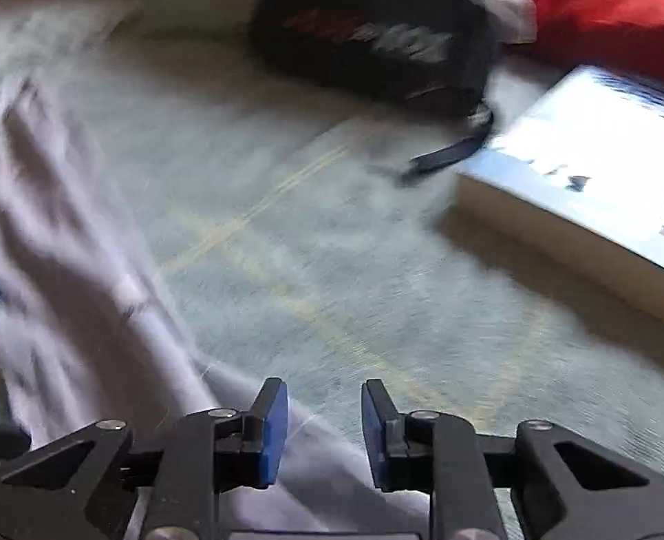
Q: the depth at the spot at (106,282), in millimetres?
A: 226
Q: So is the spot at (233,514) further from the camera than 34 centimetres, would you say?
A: No.
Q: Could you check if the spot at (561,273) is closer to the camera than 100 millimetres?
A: No.
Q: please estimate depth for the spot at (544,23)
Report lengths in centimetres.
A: 41.8
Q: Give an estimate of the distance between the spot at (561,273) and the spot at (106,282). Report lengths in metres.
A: 0.223
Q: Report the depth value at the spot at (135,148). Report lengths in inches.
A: 13.1
